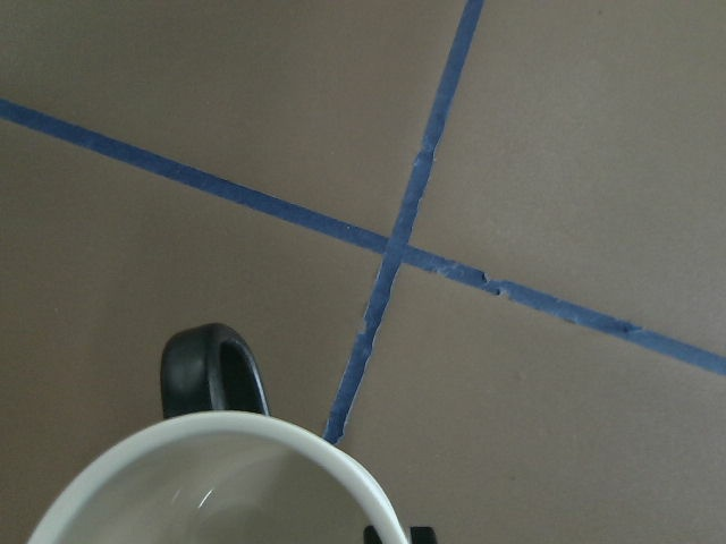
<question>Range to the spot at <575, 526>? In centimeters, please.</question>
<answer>Approximately 25.4 centimeters.</answer>
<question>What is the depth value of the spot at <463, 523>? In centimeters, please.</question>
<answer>Approximately 25.0 centimeters.</answer>
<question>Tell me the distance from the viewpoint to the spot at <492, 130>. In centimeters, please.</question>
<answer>Approximately 29.0 centimeters.</answer>
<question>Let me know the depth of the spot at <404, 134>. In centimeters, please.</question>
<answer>Approximately 28.6 centimeters.</answer>
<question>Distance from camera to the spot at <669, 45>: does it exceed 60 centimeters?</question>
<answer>No.</answer>
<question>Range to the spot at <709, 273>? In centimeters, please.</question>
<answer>Approximately 28.5 centimeters.</answer>
